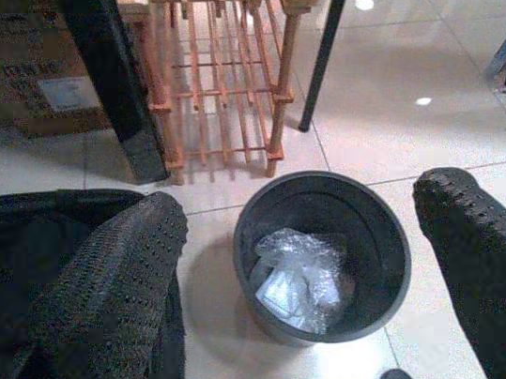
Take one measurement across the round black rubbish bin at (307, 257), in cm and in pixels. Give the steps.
Real span ≈ 24.8 cm
Opposite edges: (235, 263), (408, 250)
Span in pixels = √((408 - 235)² + (263 - 250)²) = 173 px
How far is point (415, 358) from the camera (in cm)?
70.2
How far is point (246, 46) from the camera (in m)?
0.886
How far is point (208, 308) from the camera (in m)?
0.704
